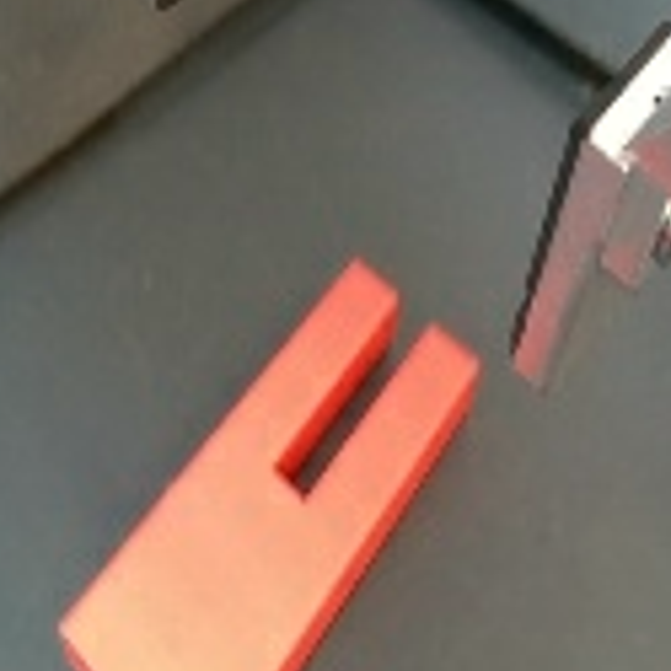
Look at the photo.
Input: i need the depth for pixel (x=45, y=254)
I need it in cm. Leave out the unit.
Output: 23.7
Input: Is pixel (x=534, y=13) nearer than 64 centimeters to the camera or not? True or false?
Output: true
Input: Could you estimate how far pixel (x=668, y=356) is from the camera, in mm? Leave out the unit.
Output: 234
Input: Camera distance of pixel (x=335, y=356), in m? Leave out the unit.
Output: 0.208
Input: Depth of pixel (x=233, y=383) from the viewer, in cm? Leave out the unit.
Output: 22.1
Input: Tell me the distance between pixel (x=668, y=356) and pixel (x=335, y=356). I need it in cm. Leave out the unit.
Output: 9.4
